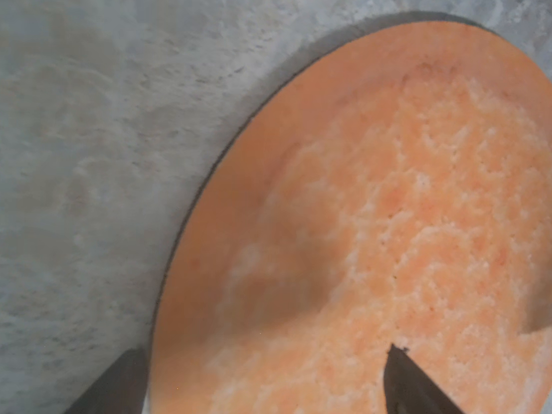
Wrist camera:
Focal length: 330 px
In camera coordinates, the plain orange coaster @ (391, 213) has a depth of 120mm.
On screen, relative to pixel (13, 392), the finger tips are higher.
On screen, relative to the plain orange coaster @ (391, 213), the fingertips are lower.
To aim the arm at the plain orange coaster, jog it 43mm to the right and 19mm up.
